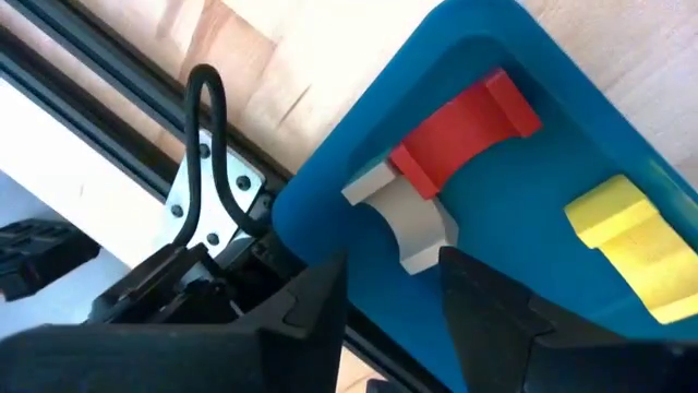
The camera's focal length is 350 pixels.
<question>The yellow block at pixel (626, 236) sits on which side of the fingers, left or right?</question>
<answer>right</answer>
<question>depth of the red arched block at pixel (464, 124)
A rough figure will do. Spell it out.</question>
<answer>sixteen centimetres</answer>
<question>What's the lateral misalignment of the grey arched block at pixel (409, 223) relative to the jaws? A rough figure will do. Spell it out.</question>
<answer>right by two centimetres</answer>
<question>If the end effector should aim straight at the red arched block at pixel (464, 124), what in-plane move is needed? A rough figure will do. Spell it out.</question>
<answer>right by four centimetres and up by three centimetres</answer>
